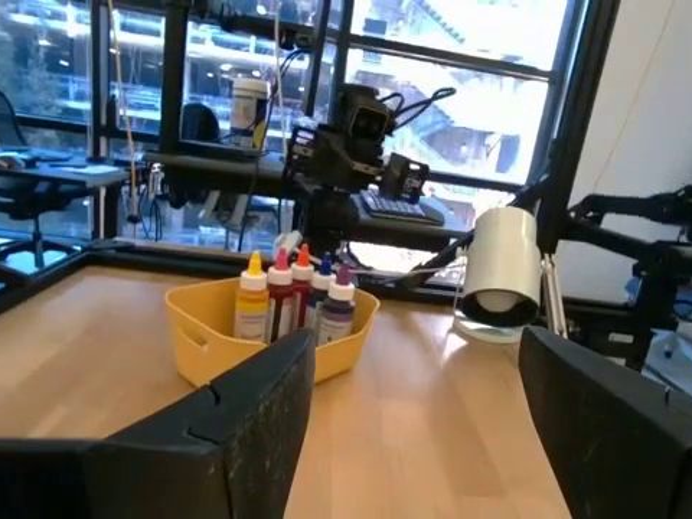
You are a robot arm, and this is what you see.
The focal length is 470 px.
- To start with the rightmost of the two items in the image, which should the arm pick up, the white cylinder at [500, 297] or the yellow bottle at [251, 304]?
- The white cylinder
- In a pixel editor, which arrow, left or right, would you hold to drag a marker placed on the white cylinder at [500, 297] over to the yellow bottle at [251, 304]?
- Left
